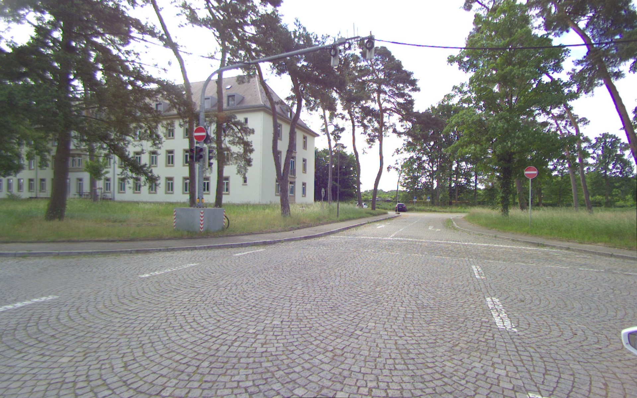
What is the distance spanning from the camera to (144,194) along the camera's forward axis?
1776 inches

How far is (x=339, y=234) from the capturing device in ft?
47.4

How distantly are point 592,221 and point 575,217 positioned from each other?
2.92ft

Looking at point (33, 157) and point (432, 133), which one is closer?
point (432, 133)

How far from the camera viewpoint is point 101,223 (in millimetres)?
14670

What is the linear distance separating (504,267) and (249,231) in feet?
31.3

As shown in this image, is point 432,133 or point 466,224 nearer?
point 466,224

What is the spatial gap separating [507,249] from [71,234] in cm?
1441

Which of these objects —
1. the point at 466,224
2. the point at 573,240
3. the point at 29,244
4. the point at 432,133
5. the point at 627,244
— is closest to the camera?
the point at 29,244

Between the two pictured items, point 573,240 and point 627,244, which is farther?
point 573,240

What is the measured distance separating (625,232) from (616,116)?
33.5 feet

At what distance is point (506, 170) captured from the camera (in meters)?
21.6

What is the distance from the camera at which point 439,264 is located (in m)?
7.85

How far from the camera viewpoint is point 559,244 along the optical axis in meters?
12.5

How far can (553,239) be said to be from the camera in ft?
43.7

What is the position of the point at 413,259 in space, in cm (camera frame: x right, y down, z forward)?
(236, 141, 831)

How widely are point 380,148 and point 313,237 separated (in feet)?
93.8

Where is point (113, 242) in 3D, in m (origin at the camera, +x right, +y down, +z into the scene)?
(-6.48, 1.24, 10.23)

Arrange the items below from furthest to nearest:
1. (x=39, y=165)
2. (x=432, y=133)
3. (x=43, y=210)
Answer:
(x=39, y=165), (x=432, y=133), (x=43, y=210)

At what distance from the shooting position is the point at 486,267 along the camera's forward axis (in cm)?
751

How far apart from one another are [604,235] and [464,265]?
888 cm

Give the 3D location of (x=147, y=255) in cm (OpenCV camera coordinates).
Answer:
(-444, 134, 836)

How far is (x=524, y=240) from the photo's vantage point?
1402 cm
